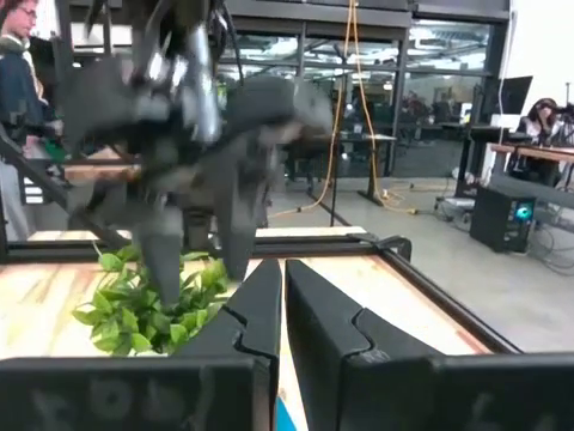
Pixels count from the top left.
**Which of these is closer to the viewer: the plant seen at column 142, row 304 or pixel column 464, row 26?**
plant seen at column 142, row 304

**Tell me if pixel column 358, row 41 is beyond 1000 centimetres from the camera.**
no

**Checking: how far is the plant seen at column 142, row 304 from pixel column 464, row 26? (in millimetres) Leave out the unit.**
5661

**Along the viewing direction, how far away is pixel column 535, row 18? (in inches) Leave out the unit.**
180.2

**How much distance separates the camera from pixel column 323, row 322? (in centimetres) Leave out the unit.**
7.2

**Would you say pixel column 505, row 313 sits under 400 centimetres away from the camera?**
yes

